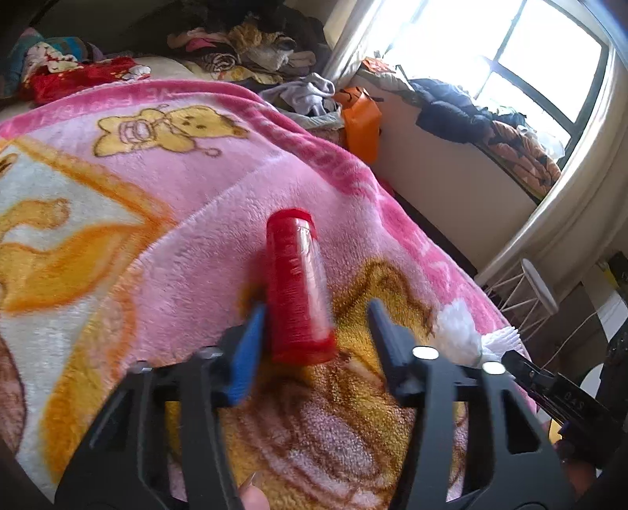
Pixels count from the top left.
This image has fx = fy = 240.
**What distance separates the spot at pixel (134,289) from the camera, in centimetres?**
approximately 8.6 cm

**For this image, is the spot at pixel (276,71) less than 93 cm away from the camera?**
no

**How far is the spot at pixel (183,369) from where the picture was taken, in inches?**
approximately 2.5 in

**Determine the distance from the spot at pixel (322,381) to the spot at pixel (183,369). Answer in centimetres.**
approximately 7.6 cm

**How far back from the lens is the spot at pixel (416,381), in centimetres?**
approximately 6.7 cm

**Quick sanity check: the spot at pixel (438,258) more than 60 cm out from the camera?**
no

